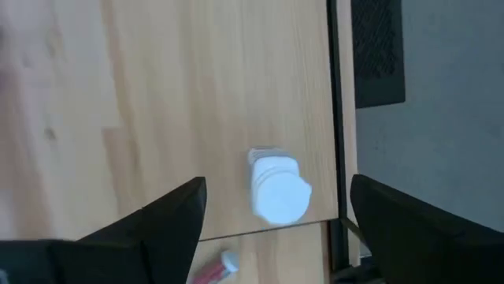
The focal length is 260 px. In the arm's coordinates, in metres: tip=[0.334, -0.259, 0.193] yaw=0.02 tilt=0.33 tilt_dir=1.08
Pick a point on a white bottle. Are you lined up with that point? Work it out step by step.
White bottle: at (280, 190)
Going straight down, the gripper lands at: (241, 150)
Error right in the image ≈ 0.020 m
Error up in the image ≈ -0.020 m
Image right, in the arm's axes = (cos(yaw), sin(yaw)) = (cos(0.02), sin(0.02)) = (1.000, 0.020)
Image up, in the arm's axes = (-sin(yaw), cos(yaw)) = (-0.020, 1.000)
Move = error right × image right + error up × image up = 0.020 × (1.000, 0.020) + (-0.020) × (-0.020, 1.000) = (0.020, -0.020) m
New position = tip + move = (0.334, -0.259) + (0.020, -0.020) = (0.354, -0.279) m
Length of the move = √(0.020² + (-0.020)²) = 0.028 m
Lined up (within 0.02 m)? 0.028 ≥ 0.02, so no
